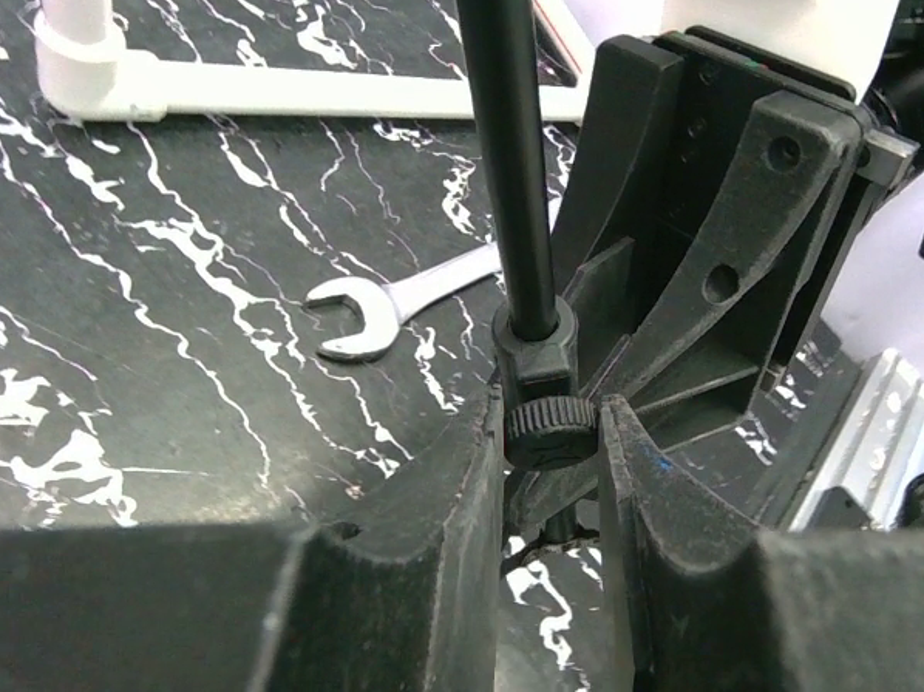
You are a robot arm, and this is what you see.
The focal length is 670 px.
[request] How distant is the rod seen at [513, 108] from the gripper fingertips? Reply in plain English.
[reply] approx 3 in
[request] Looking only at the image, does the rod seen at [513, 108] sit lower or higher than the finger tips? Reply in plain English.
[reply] In the image, the rod seen at [513, 108] appears higher than the finger tips.
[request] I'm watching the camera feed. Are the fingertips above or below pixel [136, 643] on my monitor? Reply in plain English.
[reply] The fingertips appear above pixel [136, 643] in the photo.
